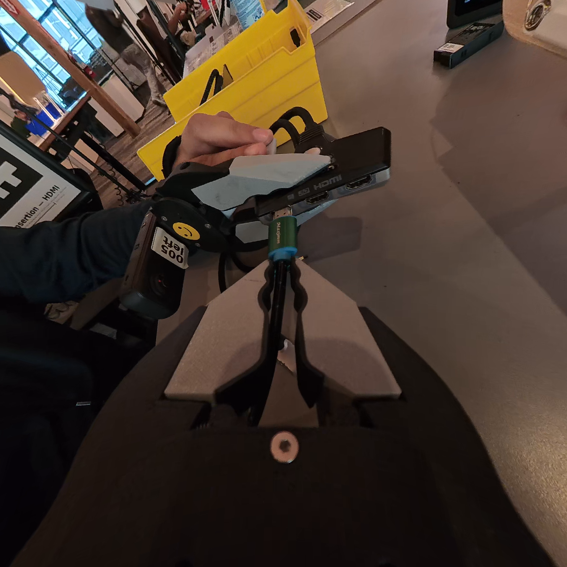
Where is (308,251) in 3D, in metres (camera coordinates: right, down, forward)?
(0.026, -0.034, 0.249)

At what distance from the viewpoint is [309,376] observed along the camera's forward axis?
7.1 centimetres

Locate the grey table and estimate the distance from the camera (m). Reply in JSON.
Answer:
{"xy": [429, 245], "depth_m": 0.193}

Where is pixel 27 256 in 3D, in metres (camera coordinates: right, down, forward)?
(-0.338, -0.035, 0.314)

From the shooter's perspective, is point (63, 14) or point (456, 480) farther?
point (63, 14)

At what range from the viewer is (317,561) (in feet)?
0.120

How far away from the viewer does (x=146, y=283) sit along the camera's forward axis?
18.6 centimetres

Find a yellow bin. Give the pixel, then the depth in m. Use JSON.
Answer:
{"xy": [260, 79], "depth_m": 0.294}

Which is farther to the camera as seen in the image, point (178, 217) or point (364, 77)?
point (364, 77)

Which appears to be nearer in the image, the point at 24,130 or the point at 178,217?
the point at 178,217

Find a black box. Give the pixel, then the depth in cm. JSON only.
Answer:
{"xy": [466, 40], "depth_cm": 27.5}

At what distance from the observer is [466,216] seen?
0.627 ft

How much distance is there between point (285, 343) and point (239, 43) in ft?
1.692

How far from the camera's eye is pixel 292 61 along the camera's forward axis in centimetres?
28.4

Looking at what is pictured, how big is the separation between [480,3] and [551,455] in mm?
463

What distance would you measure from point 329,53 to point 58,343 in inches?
26.41

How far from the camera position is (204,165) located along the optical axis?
0.163 metres

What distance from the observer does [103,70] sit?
4498 mm

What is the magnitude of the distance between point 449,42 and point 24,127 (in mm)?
2729

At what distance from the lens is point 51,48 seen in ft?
10.919
